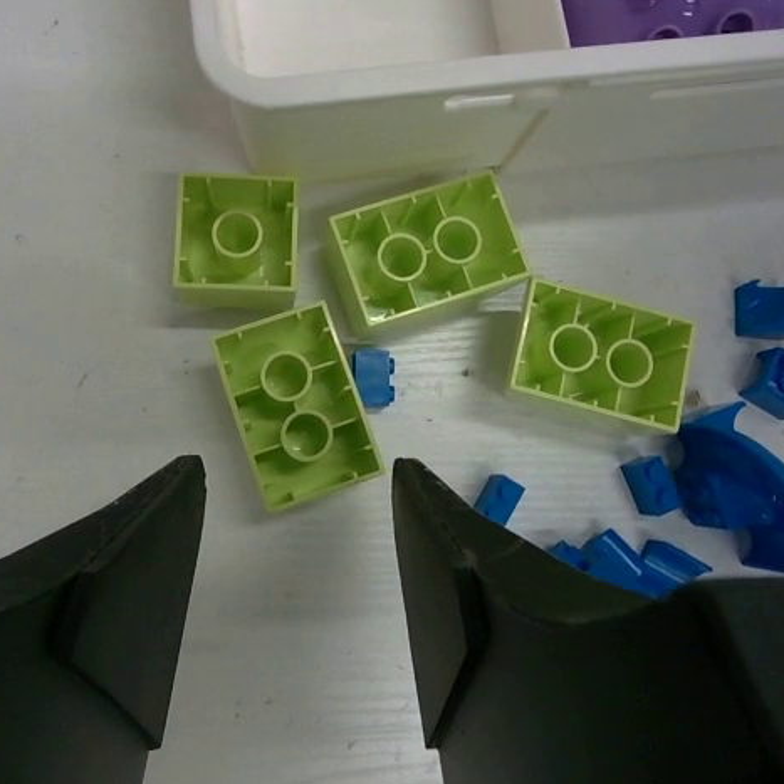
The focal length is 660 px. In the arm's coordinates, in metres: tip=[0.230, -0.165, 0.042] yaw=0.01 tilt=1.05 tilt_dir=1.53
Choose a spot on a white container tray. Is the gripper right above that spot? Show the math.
White container tray: at (348, 78)
Where the gripper would land: (302, 473)
Error right in the picture ≈ 0.008 m
Error up in the picture ≈ 0.079 m
Picture right, in the arm's axes = (cos(yaw), sin(yaw)) = (cos(0.01), sin(0.01)) = (1.000, 0.010)
Picture up, in the arm's axes = (-sin(yaw), cos(yaw)) = (-0.010, 1.000)
Move = error right * picture right + error up * picture up = 0.008 * (1.000, 0.010) + 0.079 * (-0.010, 1.000) = (0.007, 0.079) m
Target = tip + move = (0.230, -0.165) + (0.007, 0.079) = (0.237, -0.086) m
Length of the move = sqrt(0.007^2 + 0.079^2) = 0.079 m
Lined up (within 0.02 m)? 0.079 >= 0.02, so no
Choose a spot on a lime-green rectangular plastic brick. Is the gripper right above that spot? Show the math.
Lime-green rectangular plastic brick: at (296, 403)
Where the gripper would land: (302, 473)
Error right in the picture ≈ -0.001 m
Error up in the picture ≈ 0.017 m
Picture right, in the arm's axes = (cos(yaw), sin(yaw)) = (cos(0.01), sin(0.01)) = (1.000, 0.010)
Picture up, in the arm's axes = (-sin(yaw), cos(yaw)) = (-0.010, 1.000)
Move = error right * picture right + error up * picture up = -0.001 * (1.000, 0.010) + 0.017 * (-0.010, 1.000) = (-0.001, 0.017) m
Target = tip + move = (0.230, -0.165) + (-0.001, 0.017) = (0.229, -0.148) m
Length of the move = sqrt((-0.001)^2 + 0.017^2) = 0.017 m
Lined up (within 0.02 m)? 0.017 < 0.02, so yes
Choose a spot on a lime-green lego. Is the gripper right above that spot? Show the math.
Lime-green lego: at (593, 353)
Where the gripper would land: (302, 473)
Error right in the picture ≈ 0.076 m
Error up in the picture ≈ 0.030 m
Picture right, in the arm's axes = (cos(yaw), sin(yaw)) = (cos(0.01), sin(0.01)) = (1.000, 0.010)
Picture up, in the arm's axes = (-sin(yaw), cos(yaw)) = (-0.010, 1.000)
Move = error right * picture right + error up * picture up = 0.076 * (1.000, 0.010) + 0.030 * (-0.010, 1.000) = (0.076, 0.031) m
Target = tip + move = (0.230, -0.165) + (0.076, 0.031) = (0.306, -0.134) m
Length of the move = sqrt(0.076^2 + 0.031^2) = 0.082 m
Lined up (within 0.02 m)? 0.082 >= 0.02, so no
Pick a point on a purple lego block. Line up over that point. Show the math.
Purple lego block: at (605, 14)
Where the gripper would land: (302, 473)
Error right in the picture ≈ 0.073 m
Error up in the picture ≈ 0.110 m
Picture right, in the arm's axes = (cos(yaw), sin(yaw)) = (cos(0.01), sin(0.01)) = (1.000, 0.010)
Picture up, in the arm's axes = (-sin(yaw), cos(yaw)) = (-0.010, 1.000)
Move = error right * picture right + error up * picture up = 0.073 * (1.000, 0.010) + 0.110 * (-0.010, 1.000) = (0.072, 0.111) m
Target = tip + move = (0.230, -0.165) + (0.072, 0.111) = (0.302, -0.054) m
Length of the move = sqrt(0.072^2 + 0.111^2) = 0.132 m
Lined up to begin with (within 0.02 m)? 0.132 >= 0.02, so no
